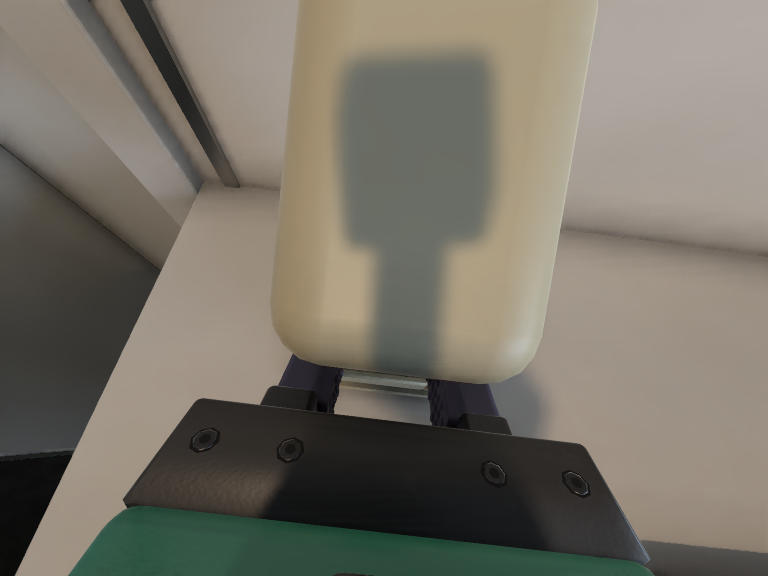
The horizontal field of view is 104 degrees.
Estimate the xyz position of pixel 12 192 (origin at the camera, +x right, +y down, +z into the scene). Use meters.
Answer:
(-0.402, -0.103, 0.324)

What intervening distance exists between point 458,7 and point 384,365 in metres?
0.061

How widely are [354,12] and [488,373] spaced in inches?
2.54

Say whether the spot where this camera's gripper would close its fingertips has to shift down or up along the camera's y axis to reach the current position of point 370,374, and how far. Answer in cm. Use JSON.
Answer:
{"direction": "down", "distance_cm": 5.9}

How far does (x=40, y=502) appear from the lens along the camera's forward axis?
2.688 feet

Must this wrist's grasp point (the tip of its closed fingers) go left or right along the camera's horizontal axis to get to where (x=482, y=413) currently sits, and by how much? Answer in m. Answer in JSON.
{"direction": "right", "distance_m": 0.021}

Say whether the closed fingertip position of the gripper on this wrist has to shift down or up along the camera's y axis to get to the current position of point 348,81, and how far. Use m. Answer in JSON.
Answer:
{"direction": "up", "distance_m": 0.025}

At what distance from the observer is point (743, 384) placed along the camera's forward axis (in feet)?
0.709

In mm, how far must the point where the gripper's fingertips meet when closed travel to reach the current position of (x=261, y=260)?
116

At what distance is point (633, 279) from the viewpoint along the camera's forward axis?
0.247 m

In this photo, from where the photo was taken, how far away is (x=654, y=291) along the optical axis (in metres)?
0.244

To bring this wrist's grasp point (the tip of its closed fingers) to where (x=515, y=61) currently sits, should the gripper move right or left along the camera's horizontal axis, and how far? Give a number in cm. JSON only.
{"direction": "right", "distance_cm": 1.7}

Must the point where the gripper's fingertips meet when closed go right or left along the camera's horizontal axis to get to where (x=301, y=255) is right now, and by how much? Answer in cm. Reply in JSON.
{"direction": "left", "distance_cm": 1.9}

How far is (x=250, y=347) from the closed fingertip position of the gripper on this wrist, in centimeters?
11.1

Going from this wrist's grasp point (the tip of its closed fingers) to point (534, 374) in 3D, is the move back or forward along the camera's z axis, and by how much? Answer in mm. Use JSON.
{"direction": "forward", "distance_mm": 39}

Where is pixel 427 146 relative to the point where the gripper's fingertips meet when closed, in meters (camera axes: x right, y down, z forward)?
(0.003, -0.015, -0.119)

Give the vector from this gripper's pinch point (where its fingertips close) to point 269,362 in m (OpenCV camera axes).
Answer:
(-0.080, 0.058, 0.029)

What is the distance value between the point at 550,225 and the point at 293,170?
46 millimetres

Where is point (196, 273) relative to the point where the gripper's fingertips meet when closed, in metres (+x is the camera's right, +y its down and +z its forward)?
(-0.142, -0.002, 0.051)

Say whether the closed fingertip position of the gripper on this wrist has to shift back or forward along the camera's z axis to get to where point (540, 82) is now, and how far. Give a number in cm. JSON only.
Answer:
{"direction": "back", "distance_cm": 12.0}
